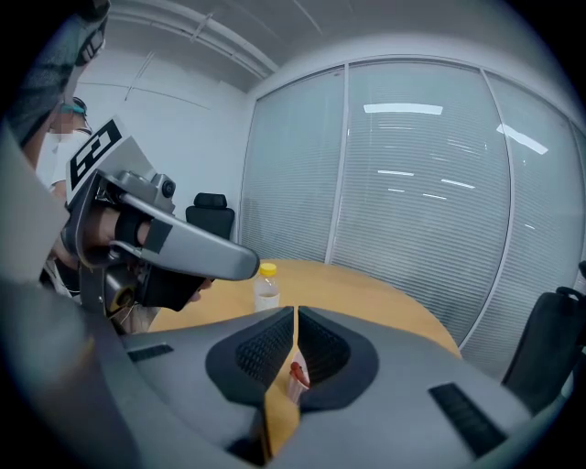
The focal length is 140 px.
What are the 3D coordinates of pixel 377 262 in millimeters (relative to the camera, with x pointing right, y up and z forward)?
(504, -165, 754)

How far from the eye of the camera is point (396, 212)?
66.7 centimetres

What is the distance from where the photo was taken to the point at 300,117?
923 millimetres

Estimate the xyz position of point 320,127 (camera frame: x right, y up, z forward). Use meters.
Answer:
(0.194, 0.780, 0.848)

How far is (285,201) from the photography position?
1097 mm

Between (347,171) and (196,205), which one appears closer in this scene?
(347,171)

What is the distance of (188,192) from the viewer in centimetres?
115.8

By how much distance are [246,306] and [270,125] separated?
145.3cm

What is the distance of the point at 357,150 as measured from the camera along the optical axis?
0.743 metres

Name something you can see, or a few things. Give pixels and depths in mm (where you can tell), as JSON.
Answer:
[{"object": "bottle", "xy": [266, 289], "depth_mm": 335}, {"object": "pen holder", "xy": [294, 385]}]

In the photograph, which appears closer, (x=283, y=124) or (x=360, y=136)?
(x=360, y=136)

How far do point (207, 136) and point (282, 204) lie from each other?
113.8 cm

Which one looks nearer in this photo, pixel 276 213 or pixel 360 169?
pixel 360 169

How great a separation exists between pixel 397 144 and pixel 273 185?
957 mm

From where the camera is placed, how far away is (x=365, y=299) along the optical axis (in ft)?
1.769

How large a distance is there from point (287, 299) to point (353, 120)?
1.105m

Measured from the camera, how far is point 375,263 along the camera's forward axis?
2.495 feet

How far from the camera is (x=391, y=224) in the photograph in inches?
27.24
